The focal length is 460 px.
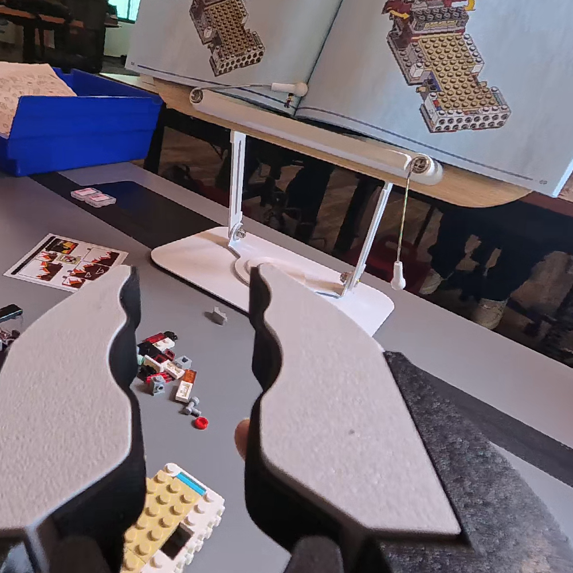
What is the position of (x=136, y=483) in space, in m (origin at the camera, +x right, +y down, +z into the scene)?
(-0.024, 0.031, 0.069)

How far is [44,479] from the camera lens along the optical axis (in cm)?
6.2

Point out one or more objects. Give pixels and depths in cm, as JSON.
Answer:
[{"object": "printed building booklet", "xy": [420, 28], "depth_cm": 33.6}, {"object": "sticker sheet", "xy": [66, 261], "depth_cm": 40.0}, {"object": "tan brick plate", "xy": [170, 517], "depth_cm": 19.8}]

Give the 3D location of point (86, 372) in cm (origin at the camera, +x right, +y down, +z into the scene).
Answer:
(-3.9, 1.6, 8.2)

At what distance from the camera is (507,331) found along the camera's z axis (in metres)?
2.444

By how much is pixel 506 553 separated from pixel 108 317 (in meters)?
0.080

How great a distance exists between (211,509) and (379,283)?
1.304 ft

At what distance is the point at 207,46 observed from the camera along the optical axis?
0.391 metres

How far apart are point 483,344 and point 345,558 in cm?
47.0

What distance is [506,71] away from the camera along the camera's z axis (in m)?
0.332

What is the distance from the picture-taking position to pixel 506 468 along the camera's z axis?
0.078 metres

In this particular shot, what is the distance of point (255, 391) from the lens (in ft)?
1.070

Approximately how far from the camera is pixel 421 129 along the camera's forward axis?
0.341m

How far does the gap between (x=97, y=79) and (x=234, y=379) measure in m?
0.676

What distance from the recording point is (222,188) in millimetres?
2368
